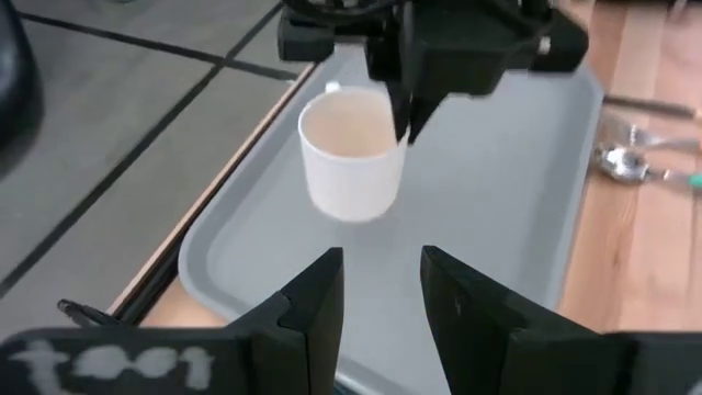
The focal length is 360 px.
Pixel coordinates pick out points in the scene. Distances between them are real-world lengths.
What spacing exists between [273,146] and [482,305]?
40.9 cm

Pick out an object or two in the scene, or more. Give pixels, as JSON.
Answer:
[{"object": "white paper cup", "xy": [351, 154]}]

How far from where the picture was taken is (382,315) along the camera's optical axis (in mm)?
323

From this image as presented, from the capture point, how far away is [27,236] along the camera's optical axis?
5.121 ft

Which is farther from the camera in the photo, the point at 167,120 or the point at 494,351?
the point at 167,120

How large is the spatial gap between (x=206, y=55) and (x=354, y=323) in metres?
2.239

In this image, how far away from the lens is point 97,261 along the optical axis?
143.0cm

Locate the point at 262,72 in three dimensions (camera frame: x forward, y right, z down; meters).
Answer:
(1.943, -0.497, -0.702)

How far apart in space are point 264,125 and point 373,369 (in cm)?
32.4

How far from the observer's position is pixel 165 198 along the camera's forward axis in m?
1.558

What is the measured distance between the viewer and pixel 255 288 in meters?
0.357

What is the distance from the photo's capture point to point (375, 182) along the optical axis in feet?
0.895

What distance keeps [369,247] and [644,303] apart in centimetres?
24.2

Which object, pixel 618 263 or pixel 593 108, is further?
pixel 593 108

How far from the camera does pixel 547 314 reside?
0.065m

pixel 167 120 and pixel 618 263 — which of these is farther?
pixel 167 120

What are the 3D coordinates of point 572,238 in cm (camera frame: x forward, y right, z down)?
(33.6, 20.9, 3.6)

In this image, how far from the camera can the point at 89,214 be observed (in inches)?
62.07
